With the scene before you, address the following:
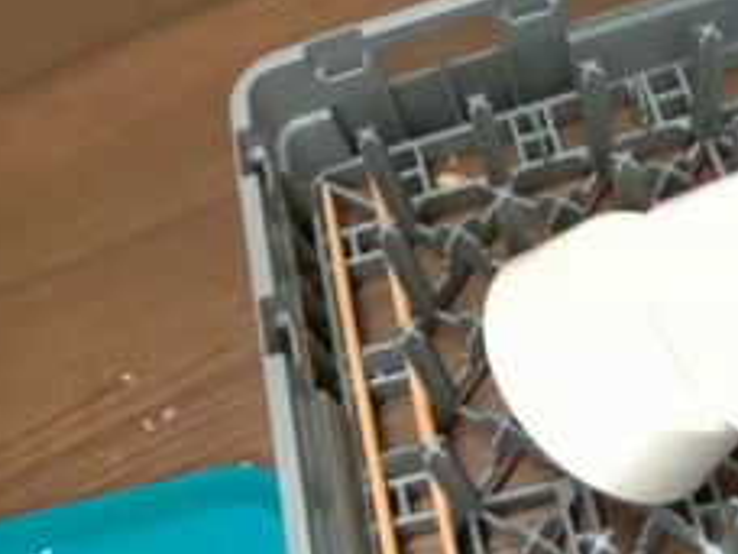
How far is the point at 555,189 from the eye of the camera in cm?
55.0

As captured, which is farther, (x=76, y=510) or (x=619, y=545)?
(x=76, y=510)

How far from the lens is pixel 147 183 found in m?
0.644

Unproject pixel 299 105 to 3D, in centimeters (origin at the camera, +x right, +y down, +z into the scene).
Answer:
(-3.5, -8.7, 53.7)

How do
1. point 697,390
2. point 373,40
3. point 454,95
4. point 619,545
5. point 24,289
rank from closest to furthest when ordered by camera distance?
1. point 697,390
2. point 619,545
3. point 373,40
4. point 454,95
5. point 24,289

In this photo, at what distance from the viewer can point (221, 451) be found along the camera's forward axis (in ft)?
1.769

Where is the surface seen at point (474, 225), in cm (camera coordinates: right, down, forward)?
(5.3, -2.6, 53.7)

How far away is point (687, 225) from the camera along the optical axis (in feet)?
1.294

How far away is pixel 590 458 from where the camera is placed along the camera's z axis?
1.277 feet

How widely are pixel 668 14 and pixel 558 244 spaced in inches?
6.68

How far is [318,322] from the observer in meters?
0.512

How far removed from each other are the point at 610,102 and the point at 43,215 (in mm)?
349

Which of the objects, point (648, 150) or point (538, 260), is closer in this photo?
point (538, 260)

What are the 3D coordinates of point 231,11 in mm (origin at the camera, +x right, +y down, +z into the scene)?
(-91, -175, 698)

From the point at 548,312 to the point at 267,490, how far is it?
0.186 m

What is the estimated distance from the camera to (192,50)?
0.691 meters

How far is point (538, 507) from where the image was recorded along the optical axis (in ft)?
1.536

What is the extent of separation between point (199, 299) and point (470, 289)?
0.514 feet

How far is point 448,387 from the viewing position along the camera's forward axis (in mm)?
488

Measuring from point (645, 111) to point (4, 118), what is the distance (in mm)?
422

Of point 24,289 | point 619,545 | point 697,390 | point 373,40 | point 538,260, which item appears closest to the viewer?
point 697,390

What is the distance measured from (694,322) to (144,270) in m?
0.342

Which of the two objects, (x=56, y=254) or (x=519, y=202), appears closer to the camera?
(x=519, y=202)
